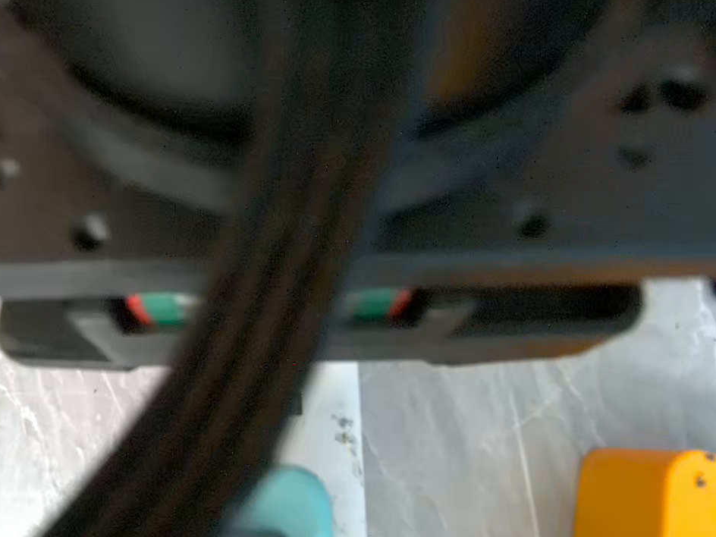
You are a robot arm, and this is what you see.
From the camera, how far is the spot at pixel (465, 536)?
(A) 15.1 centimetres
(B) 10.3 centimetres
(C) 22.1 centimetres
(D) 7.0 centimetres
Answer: (A) 15.1 centimetres
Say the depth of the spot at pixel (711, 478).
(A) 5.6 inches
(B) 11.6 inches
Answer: (A) 5.6 inches
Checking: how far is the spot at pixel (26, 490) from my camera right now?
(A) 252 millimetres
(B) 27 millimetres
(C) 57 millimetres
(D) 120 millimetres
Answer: (D) 120 millimetres
